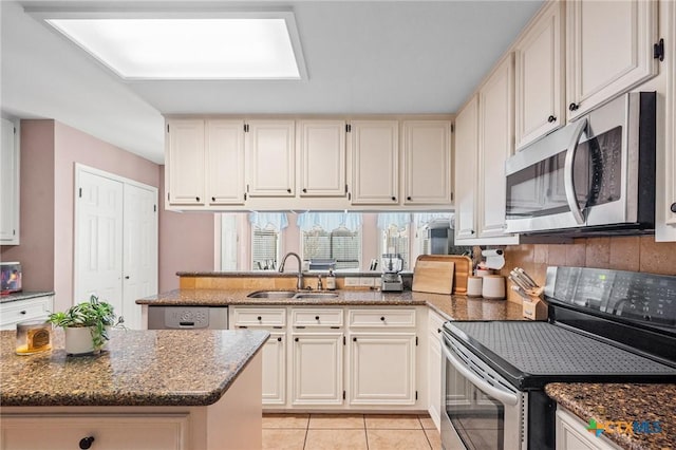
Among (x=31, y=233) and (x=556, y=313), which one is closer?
(x=556, y=313)

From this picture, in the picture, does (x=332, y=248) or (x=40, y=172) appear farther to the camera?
(x=332, y=248)

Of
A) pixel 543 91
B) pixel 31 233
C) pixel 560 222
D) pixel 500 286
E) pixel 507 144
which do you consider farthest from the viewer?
pixel 31 233

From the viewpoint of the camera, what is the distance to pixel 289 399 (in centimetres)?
263

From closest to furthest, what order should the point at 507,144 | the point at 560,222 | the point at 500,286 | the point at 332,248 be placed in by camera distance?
the point at 560,222 → the point at 507,144 → the point at 500,286 → the point at 332,248

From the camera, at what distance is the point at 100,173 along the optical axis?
3.91 m

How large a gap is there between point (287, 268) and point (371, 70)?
403 centimetres

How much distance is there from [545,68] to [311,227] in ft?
16.0

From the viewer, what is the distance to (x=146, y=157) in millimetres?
4805

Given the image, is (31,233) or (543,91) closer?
(543,91)

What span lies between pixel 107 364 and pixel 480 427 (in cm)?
132

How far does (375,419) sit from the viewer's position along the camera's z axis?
2.63 m

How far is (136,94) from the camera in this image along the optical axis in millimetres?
2621

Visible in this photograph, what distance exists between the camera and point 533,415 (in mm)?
1079

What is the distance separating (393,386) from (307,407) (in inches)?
24.7

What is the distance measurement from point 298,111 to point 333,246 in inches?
146

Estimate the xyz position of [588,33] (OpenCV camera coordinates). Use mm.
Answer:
(881, -673, 1303)

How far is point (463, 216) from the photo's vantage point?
2.72 meters

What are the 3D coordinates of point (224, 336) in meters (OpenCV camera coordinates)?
(-0.47, 0.46, 1.53)

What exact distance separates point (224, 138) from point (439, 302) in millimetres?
2097

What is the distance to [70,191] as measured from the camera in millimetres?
3510

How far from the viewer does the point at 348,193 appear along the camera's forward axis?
300 cm

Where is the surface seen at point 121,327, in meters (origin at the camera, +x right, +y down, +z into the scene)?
(-0.94, 0.45, 1.61)
